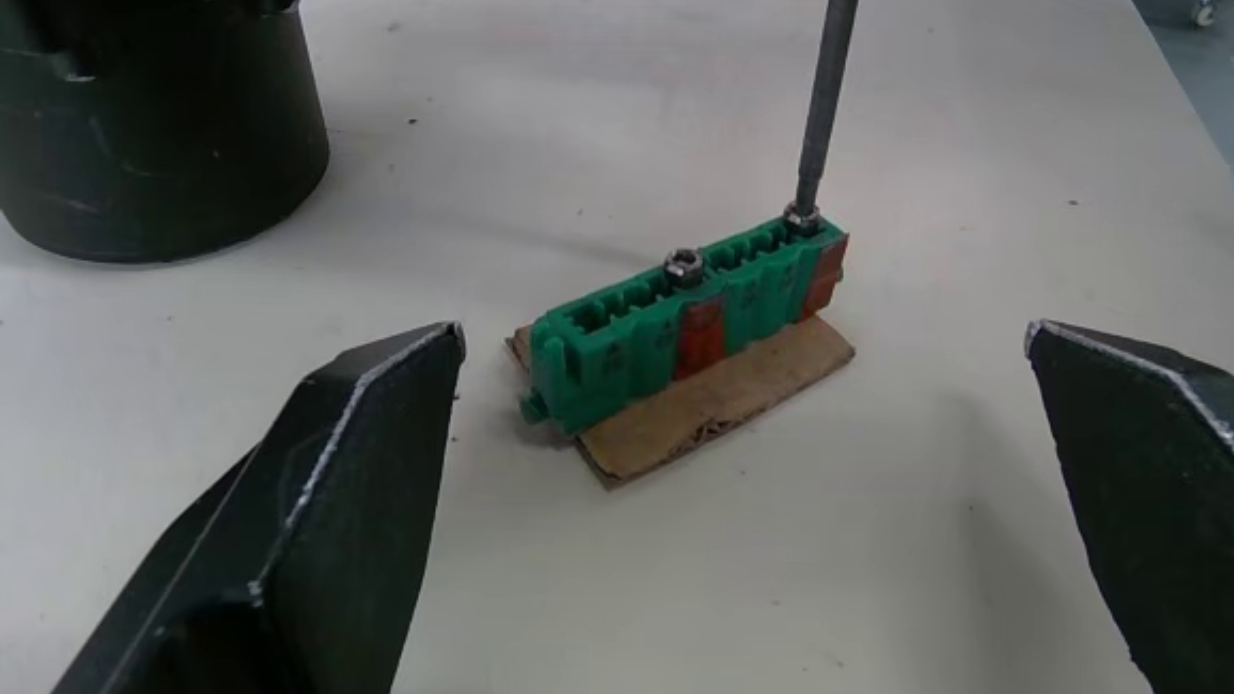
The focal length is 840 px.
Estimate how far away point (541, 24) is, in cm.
18.7
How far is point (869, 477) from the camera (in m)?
0.11
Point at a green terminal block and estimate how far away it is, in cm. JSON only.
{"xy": [609, 349], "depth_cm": 10.1}
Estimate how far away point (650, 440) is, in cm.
10.9
